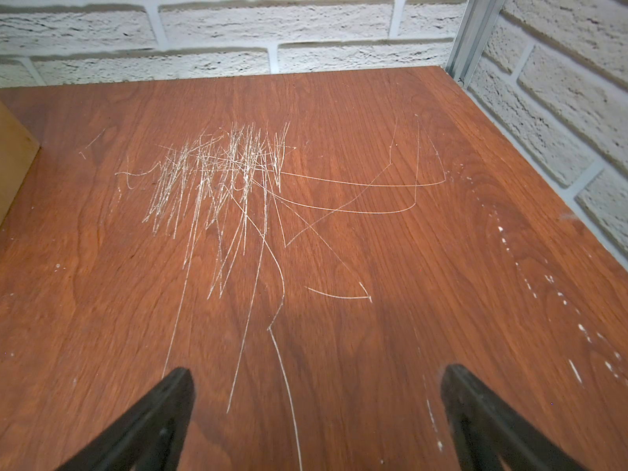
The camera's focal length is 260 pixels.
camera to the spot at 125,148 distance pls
Roughly 26.3 centimetres from the viewpoint.
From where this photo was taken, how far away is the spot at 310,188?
Approximately 23.4 centimetres.
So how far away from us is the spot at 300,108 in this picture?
The spot at 300,108 sits about 30.6 centimetres away.
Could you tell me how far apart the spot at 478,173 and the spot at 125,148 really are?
Straight line: 34.2 centimetres.
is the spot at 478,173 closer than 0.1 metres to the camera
Nope.
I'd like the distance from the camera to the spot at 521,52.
Estimated at 30.3 centimetres.
